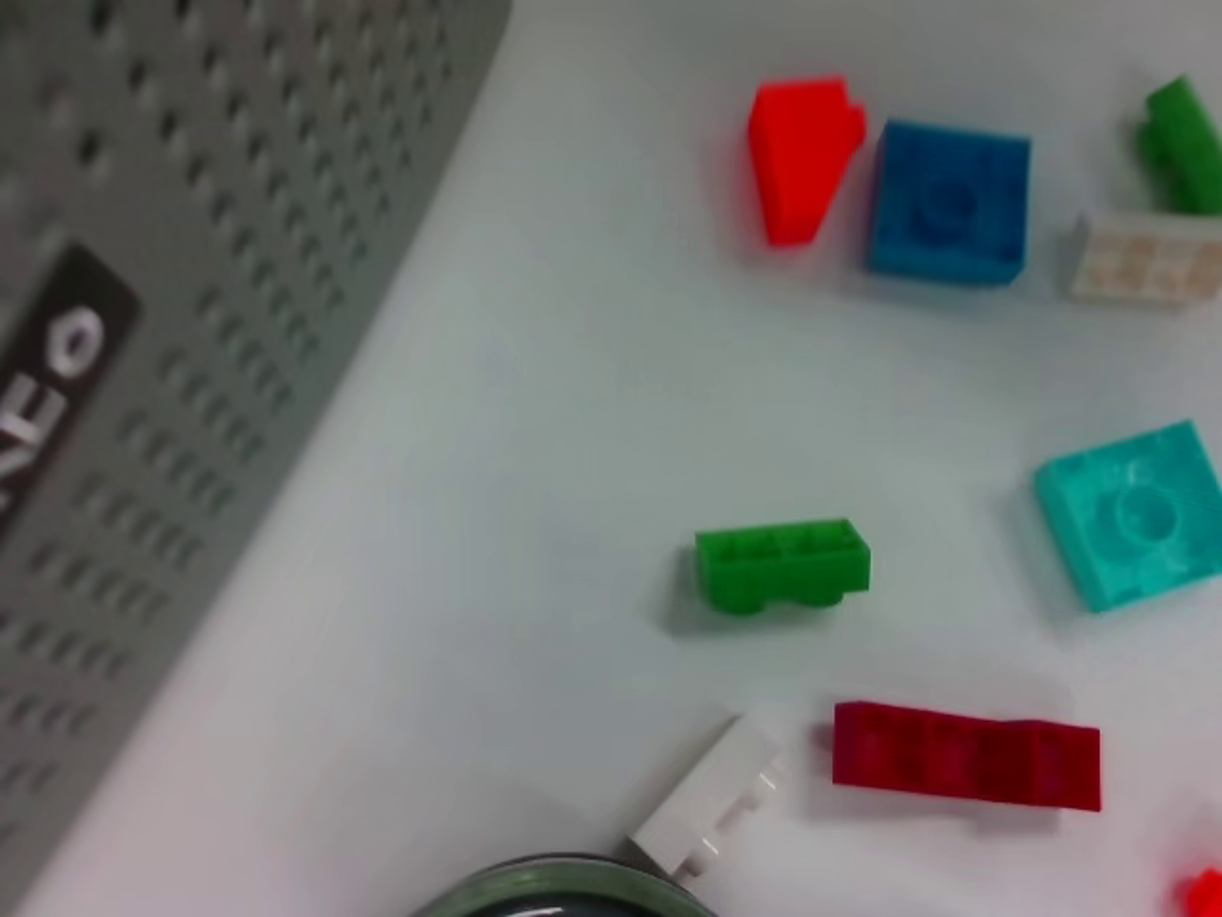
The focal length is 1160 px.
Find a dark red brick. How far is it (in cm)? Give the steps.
Pixel: (965, 755)
Opposite edges: (832, 742), (1101, 770)
Size in the image = sqrt((1101 - 832)^2 + (770 - 742)^2) = 270 px
Actual size: about 5.0 cm
Depth = focal length * actual size / size in the image = 1160 * 5.0 / 270 = 21.5 cm
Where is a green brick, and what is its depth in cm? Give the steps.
Pixel: (781, 566)
Opposite edges: (698, 576), (869, 557)
Size in the image = sqrt((869 - 698)^2 + (576 - 557)^2) = 172 px
Actual size: about 3.3 cm
Depth = focal length * actual size / size in the image = 1160 * 3.3 / 172 = 22.3 cm
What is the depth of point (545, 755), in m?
0.227
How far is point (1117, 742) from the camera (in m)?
0.231
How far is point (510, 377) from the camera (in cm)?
24.9
